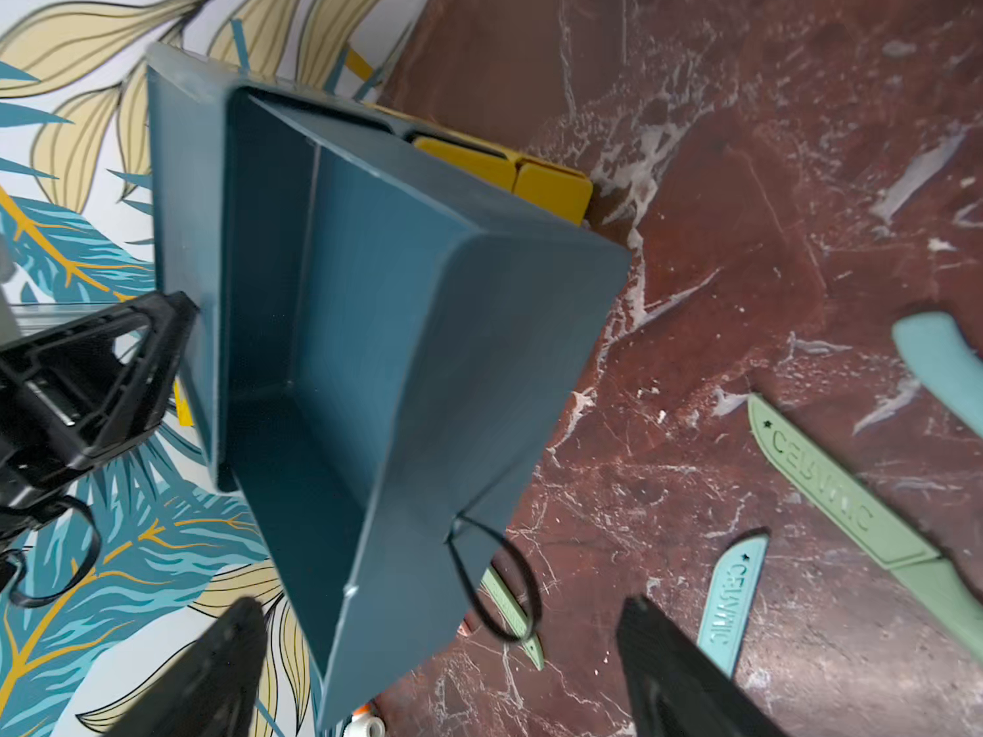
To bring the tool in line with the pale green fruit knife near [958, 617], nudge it right.
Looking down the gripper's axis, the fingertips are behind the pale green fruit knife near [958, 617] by 5.9 centimetres.
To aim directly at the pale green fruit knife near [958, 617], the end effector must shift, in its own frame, down.
